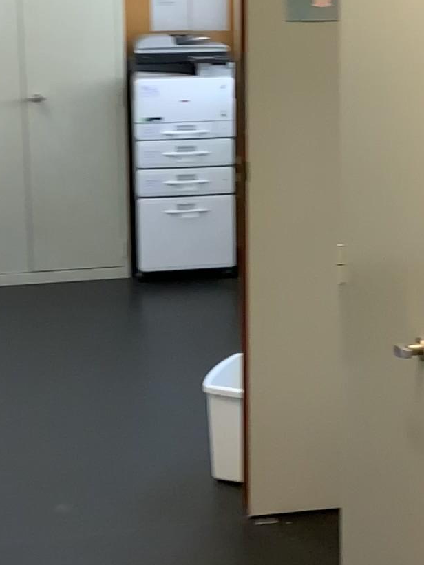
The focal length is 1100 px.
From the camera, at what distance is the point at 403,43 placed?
1851 mm

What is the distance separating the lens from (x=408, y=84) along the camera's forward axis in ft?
6.04

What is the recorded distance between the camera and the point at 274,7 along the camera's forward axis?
9.62 feet

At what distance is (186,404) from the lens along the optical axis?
4.14 m

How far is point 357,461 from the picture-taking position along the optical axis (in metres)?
2.33

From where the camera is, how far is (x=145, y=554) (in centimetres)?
314

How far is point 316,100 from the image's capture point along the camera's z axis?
9.87ft

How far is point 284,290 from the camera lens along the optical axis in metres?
3.16

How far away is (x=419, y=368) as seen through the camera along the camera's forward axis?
191 centimetres
